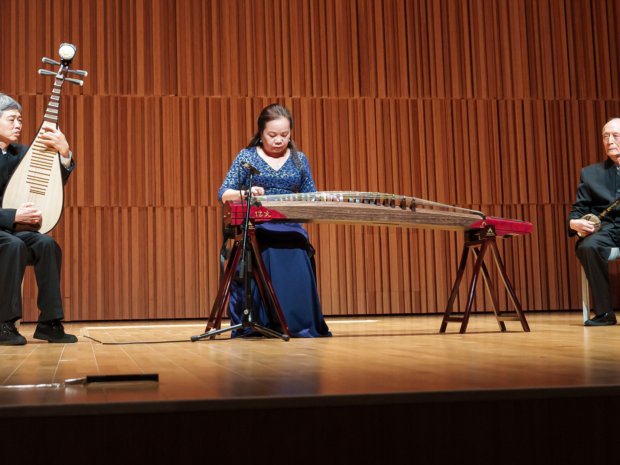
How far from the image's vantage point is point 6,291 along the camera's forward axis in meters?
3.35

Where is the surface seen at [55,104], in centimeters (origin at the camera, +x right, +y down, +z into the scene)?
(-110, -55, 345)

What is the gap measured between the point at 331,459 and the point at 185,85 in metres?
4.94

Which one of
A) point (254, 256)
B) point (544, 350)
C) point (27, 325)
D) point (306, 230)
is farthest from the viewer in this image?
point (27, 325)

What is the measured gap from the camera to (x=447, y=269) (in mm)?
6300

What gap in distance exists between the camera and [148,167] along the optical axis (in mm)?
5960

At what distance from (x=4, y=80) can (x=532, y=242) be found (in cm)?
419

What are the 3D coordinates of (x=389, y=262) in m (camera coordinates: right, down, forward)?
(0.61, 0.23, 6.23)

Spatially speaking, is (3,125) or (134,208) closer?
(3,125)

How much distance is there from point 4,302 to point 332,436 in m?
2.30

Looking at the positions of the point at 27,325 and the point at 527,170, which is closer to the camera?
the point at 27,325

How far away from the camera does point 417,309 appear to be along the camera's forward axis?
6231 mm

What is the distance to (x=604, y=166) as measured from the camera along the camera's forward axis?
4592 mm

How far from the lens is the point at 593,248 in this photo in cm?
433

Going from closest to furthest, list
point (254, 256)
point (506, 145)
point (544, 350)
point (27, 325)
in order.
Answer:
1. point (544, 350)
2. point (254, 256)
3. point (27, 325)
4. point (506, 145)

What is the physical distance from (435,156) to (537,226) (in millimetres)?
981

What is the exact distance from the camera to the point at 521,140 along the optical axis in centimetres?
640

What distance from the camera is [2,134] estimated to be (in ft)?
11.7

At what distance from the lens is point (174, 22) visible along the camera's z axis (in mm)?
6056

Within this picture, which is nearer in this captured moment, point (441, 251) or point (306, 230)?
point (306, 230)

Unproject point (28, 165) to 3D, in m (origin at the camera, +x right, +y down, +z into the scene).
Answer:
(-1.23, -0.29, 3.50)

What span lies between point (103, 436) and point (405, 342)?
6.14 ft

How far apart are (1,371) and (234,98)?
4.23 metres
